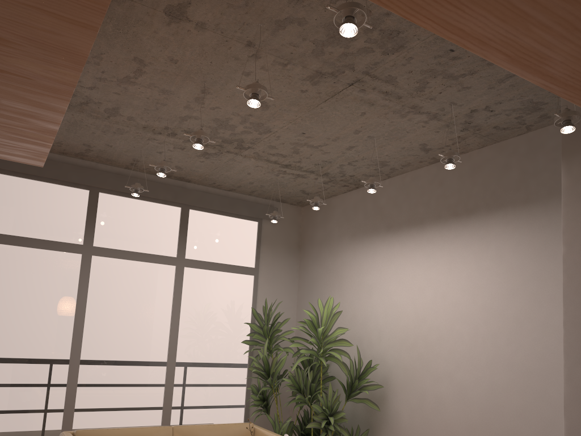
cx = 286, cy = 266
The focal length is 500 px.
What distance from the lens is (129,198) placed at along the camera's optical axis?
5553 millimetres

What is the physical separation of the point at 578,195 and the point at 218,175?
12.2 ft

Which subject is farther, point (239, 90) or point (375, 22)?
point (239, 90)

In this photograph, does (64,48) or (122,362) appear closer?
(64,48)

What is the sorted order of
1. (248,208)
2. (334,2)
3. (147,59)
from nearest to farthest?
1. (334,2)
2. (147,59)
3. (248,208)

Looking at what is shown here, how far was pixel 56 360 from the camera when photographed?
505 centimetres

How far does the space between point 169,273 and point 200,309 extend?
554 mm

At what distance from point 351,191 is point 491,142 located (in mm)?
1919

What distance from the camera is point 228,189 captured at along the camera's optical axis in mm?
6134

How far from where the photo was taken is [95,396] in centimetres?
521

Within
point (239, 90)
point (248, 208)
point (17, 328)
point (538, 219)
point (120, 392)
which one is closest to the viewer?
point (239, 90)

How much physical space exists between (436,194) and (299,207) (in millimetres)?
2364

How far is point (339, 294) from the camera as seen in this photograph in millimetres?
5811

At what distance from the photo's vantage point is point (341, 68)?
10.4ft

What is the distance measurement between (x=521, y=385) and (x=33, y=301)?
176 inches

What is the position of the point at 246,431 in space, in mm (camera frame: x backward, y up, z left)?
(-4737, -1555, 383)

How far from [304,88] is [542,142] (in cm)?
189

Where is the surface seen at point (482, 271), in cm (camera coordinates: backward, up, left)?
(-417, -4, -163)

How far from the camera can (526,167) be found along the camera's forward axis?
12.9 ft

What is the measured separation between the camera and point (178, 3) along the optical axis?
8.65ft

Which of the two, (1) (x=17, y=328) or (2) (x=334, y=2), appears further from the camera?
(1) (x=17, y=328)

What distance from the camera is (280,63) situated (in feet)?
10.4

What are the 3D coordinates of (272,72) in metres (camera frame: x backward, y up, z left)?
(-3.29, 1.27, 0.10)
